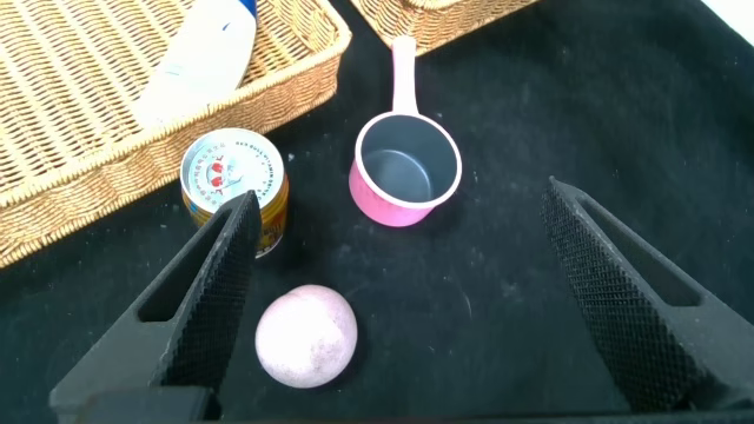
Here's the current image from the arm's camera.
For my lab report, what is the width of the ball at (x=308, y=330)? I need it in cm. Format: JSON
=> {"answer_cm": 6.7}
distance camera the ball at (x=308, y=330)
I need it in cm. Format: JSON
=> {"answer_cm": 24.3}
